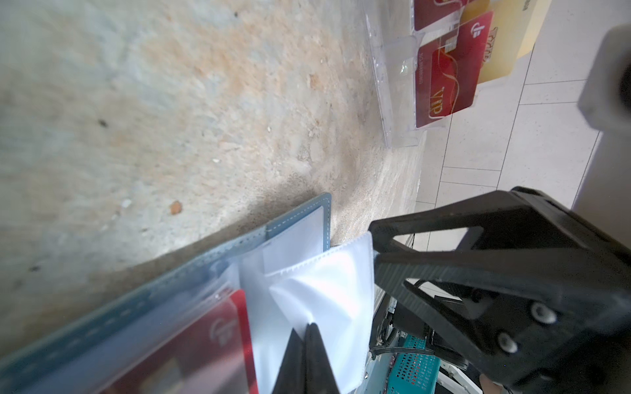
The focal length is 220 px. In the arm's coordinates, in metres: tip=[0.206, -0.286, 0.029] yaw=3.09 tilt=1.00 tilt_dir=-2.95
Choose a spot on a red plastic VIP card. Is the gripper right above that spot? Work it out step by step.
Red plastic VIP card: pixel (448, 71)
Spot straight below the gripper: (276, 323)
Gap right in the picture ~ 0.184 m
Gap up in the picture ~ 0.133 m
Picture right, in the arm's axes = (cos(yaw), sin(yaw)) = (cos(3.09), sin(3.09)) = (-0.999, 0.052)
Picture up, in the arm's axes = (-sin(yaw), cos(yaw)) = (-0.052, -0.999)
Move = gap right * picture right + gap up * picture up = 0.184 * (-0.999, 0.052) + 0.133 * (-0.052, -0.999) = (-0.191, -0.123) m
Goal = tip + move = (0.206, -0.286) + (-0.191, -0.123) = (0.015, -0.409) m
Distance to move = sqrt((-0.191)**2 + (-0.123)**2) = 0.227 m
Lined up (within 0.02 m)? 0.227 >= 0.02, so no
